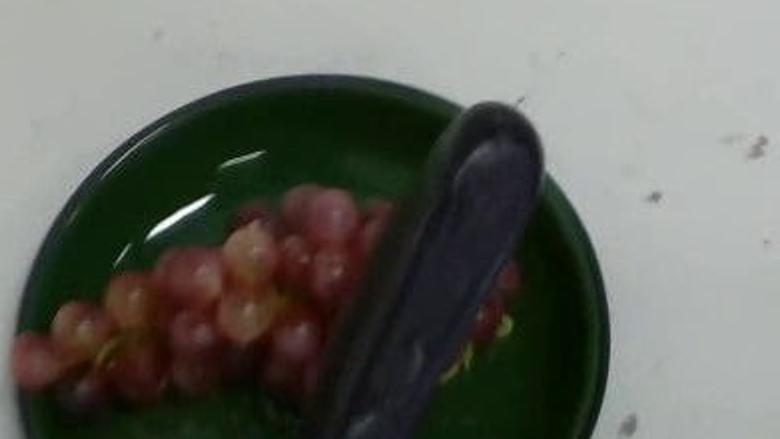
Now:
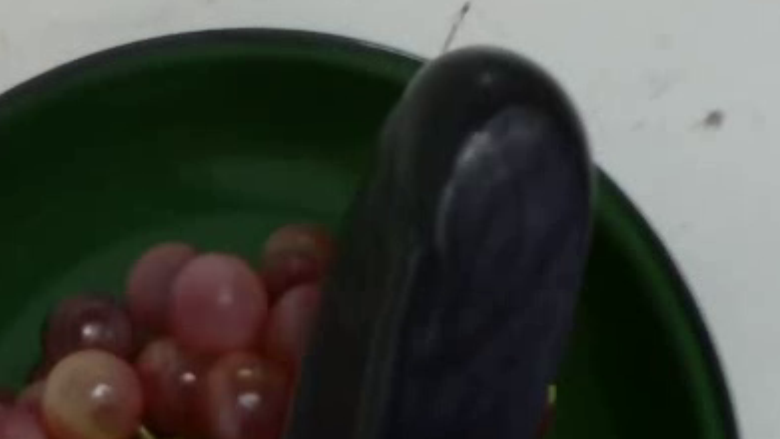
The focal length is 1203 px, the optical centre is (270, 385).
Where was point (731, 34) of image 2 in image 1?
[681, 150]
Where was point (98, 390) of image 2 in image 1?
[255, 249]
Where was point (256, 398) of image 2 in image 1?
[339, 271]
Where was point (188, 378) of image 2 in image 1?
[305, 258]
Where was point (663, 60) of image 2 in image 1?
[635, 156]
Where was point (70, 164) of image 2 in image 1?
[260, 138]
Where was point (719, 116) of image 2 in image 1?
[659, 196]
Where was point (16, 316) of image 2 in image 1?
[205, 221]
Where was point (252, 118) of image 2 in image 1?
[374, 134]
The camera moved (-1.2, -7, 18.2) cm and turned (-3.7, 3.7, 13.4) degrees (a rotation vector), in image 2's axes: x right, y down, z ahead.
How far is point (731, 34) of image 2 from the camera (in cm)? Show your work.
In image 1: (681, 150)
Lens distortion: small
Without the rotation = (681, 150) rotated by (3.7, -3.7, -13.4) degrees = (529, -6)
Parallax in x = 529 - 731 = -202 px
Pixels from centre = 529 - 270 = 259 px
Depth = (focal length * move right - pixels from centre * move ahead) / parallax = (1203 * (-1.2) - 259 * 18.2) / (-202) = (-1443.6 - 4713.8) / (-202) = -6157.4 / (-202) = 30.5 cm
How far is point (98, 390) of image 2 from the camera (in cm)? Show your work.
In image 1: (255, 249)
Lens distortion: small
Without the rotation = (255, 249) rotated by (3.7, -3.7, -13.4) degrees = (137, 186)
Parallax in y = 186 - 390 = -204 px
Pixels from centre = 186 - 385 = -199 px
Depth = (focal length * move down - pixels from centre * move ahead) / parallax = (1203 * (-7) - (-199) * 18.2) / (-204) = (-8421 - (-3621.8)) / (-204) = -4799.2 / (-204) = 23.5 cm
